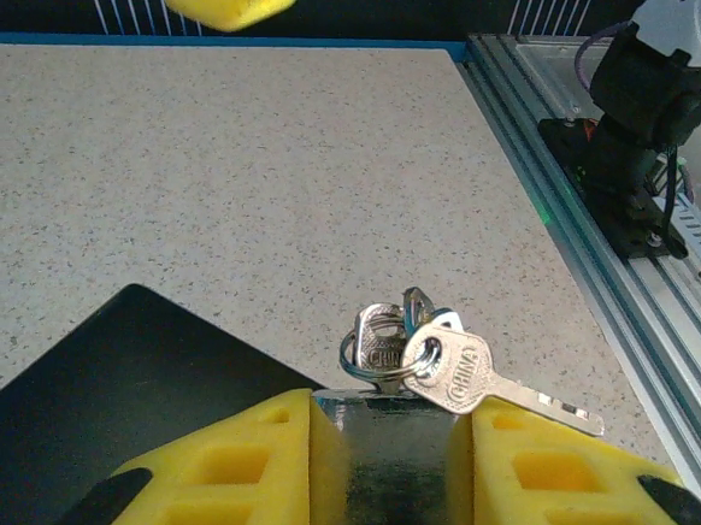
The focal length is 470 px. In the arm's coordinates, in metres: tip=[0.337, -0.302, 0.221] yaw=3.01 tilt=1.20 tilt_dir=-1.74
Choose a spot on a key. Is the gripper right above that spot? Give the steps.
Key: at (461, 378)
Where the gripper would land: (391, 424)
Offset right in the image ≈ 0.011 m
Offset up in the image ≈ 0.002 m
Image right, in the arm's axes = (cos(yaw), sin(yaw)) = (cos(3.01), sin(3.01)) = (-0.991, 0.131)
Image up, in the arm's axes = (-sin(yaw), cos(yaw)) = (-0.131, -0.991)
Move = offset right × image right + offset up × image up = 0.011 × (-0.991, 0.131) + 0.002 × (-0.131, -0.991) = (-0.011, -0.001) m
Target = tip + move = (0.337, -0.302) + (-0.011, -0.001) = (0.326, -0.303) m
Length of the move = √((-0.011)² + (-0.001)²) = 0.011 m
Lined up (within 0.02 m)? 0.011 < 0.02, so yes
